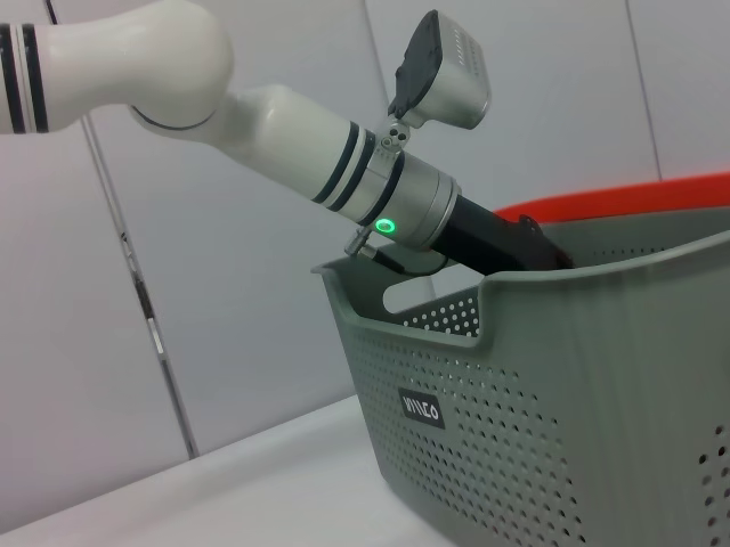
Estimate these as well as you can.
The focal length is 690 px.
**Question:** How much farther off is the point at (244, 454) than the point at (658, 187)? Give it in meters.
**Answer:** 0.228

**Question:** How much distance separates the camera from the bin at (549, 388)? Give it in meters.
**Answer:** 0.328

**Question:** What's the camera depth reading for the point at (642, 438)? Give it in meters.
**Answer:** 0.304

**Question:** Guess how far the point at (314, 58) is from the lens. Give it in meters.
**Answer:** 0.856

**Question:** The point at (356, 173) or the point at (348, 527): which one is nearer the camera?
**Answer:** point at (356, 173)

